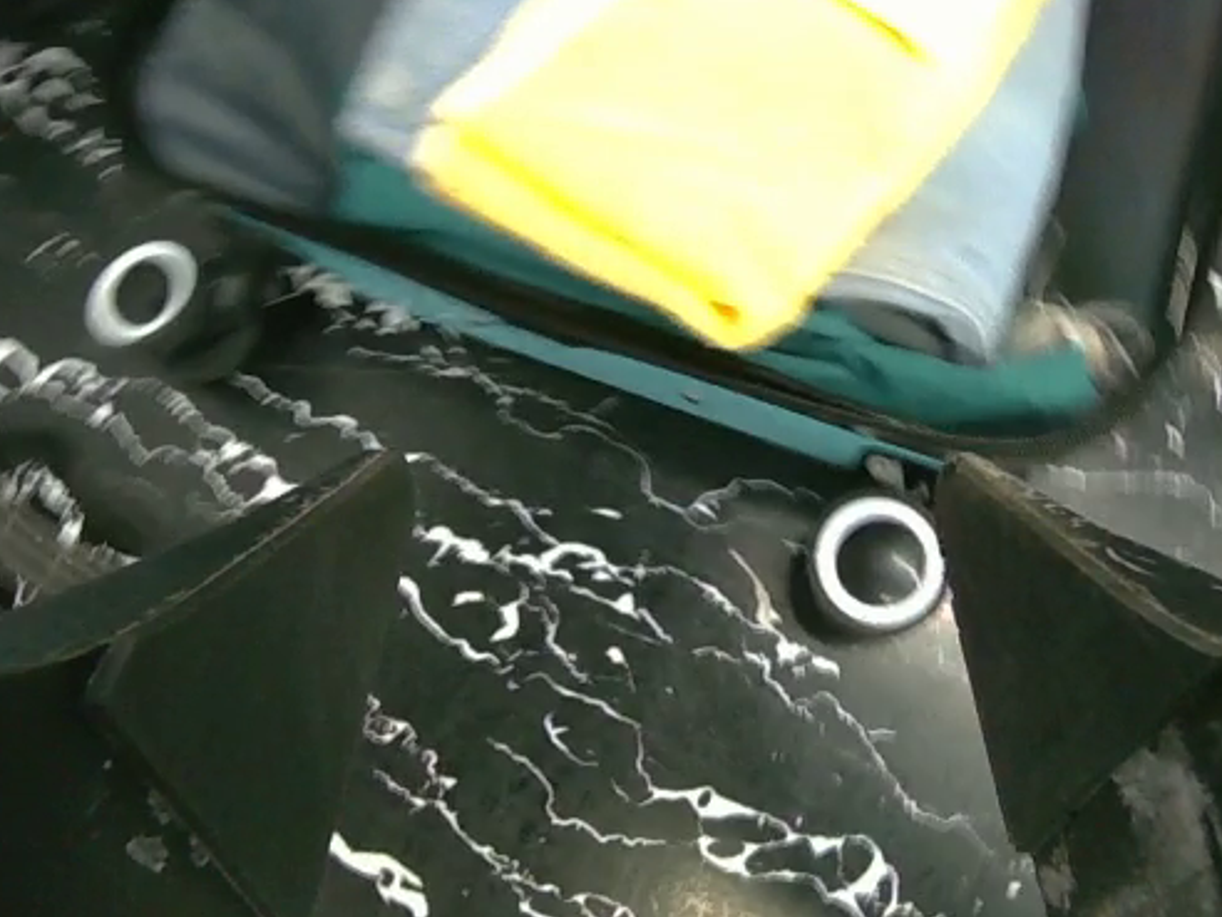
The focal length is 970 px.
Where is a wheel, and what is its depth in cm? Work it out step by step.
Location: (880, 575)
Endpoints: (878, 493), (878, 634)
Size in the image = 634 - 493 = 141 px
Physical size ≈ 5.2 cm
Distance from the camera = focal length · physical size / size in the image = 970 · 5.2 / 141 = 35.8 cm
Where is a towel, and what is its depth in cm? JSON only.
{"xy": [741, 70], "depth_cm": 31.3}
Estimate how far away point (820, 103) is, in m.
0.313
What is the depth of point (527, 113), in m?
0.303
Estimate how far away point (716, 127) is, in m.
0.304
